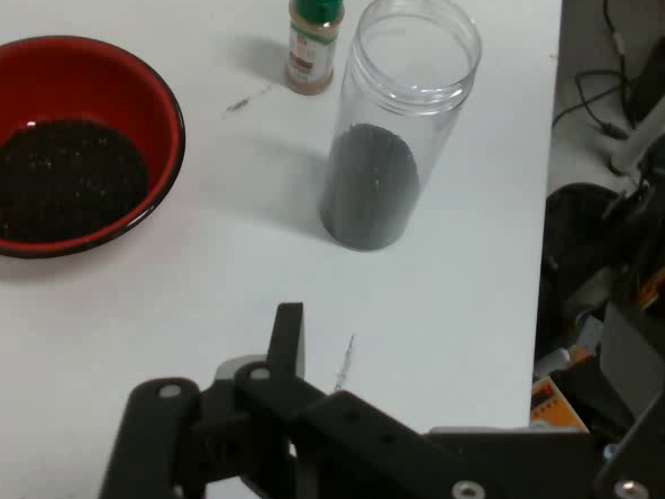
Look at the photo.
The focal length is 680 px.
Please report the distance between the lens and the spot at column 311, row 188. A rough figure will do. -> 49 centimeters
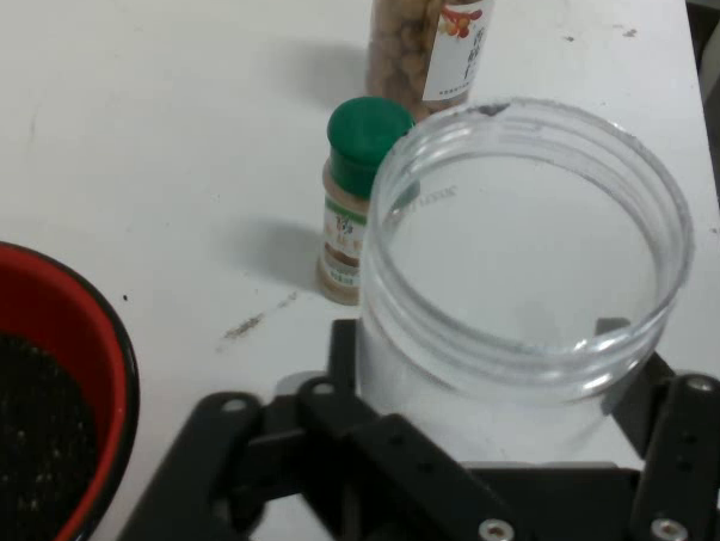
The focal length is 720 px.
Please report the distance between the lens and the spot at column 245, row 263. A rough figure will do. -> 36 centimeters
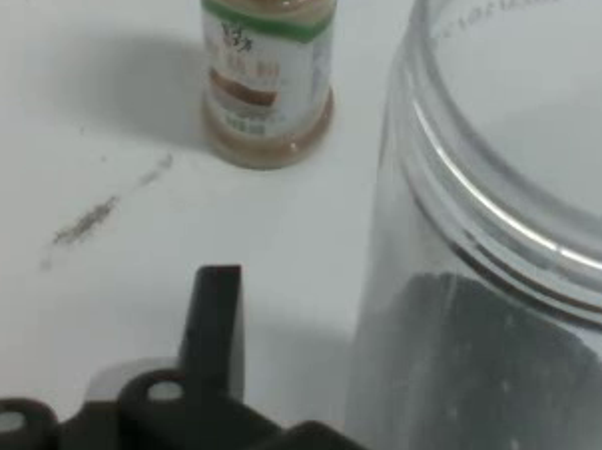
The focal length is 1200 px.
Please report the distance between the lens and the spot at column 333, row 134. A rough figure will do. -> 35 centimeters
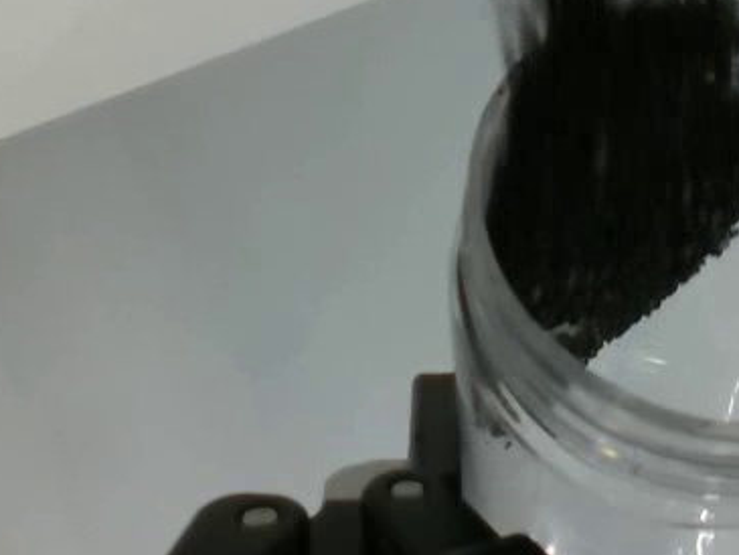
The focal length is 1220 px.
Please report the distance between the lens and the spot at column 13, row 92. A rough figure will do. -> 70 centimeters
